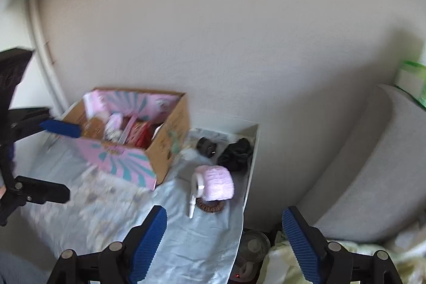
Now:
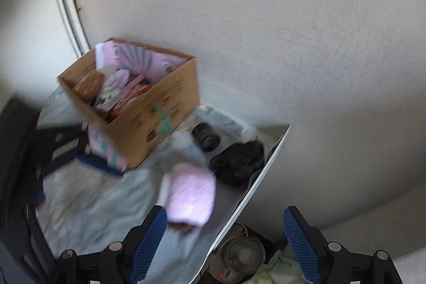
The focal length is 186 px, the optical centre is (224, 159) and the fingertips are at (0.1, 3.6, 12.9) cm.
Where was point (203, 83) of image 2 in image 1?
[190, 112]
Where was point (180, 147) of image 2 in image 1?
[191, 159]
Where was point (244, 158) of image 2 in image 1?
[241, 149]
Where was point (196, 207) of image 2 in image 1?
[225, 186]
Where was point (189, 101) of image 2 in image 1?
[185, 127]
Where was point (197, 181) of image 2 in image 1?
[218, 171]
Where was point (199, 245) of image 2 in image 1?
[233, 215]
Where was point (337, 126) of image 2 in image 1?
[288, 114]
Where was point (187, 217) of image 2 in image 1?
[222, 195]
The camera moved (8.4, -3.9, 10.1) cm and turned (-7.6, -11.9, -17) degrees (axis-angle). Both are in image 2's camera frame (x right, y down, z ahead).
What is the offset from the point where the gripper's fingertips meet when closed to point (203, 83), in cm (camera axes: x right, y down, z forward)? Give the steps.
In image 1: (190, 112)
Lens distortion: small
Without the rotation = (190, 112) rotated by (7.6, 11.9, 17) degrees = (247, 83)
Parallax in x = 247 − 203 = 44 px
Pixels from centre = 247 − 224 = 23 px
Depth = (focal length × move right − pixels from centre × move ahead) ÷ parallax = (186 × 8.4 − 23 × 10.1) ÷ 44 = (1562.4 − 232.3) ÷ 44 = 1330.1 ÷ 44 = 30.2 cm
Right of the camera ≈ -3.6 cm
Down from the camera ≈ -13.2 cm
From the fingertips = (right, down, depth) − fingertips = (-3.6, -13.2, 30.2) − (0.1, 3.6, 12.9) = (-3.7, -16.8, 17.3) cm
If I closed now, would that point be between the fingertips? no
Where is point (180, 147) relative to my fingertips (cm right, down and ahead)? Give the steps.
In image 1: (191, 159)
Lens distortion: small
Without the rotation = (191, 159) rotated by (7.6, 11.9, 17) degrees = (234, 131)
Parallax in x = 234 − 180 = 54 px
Pixels from centre = 234 − 224 = 10 px
Depth = (focal length × move right − pixels from centre × move ahead) ÷ parallax = (186 × 8.4 − 10 × 10.1) ÷ 54 = (1562.4 − 101) ÷ 54 = 1461.4 ÷ 54 = 27.1 cm
Right of the camera = (x − centre x) × depth ÷ focal length = (180 − 224) × 27.1 ÷ 186 = -6.4 cm
Down from the camera = (y − centre y) × depth ÷ focal length = (147 − 159) × 27.1 ÷ 186 = -1.7 cm
From the fingertips = (right, down, depth) − fingertips = (-6.4, -1.7, 27.1) − (0.1, 3.6, 12.9) = (-6.5, -5.3, 14.2) cm
If I closed now, would that point be between the fingertips? no
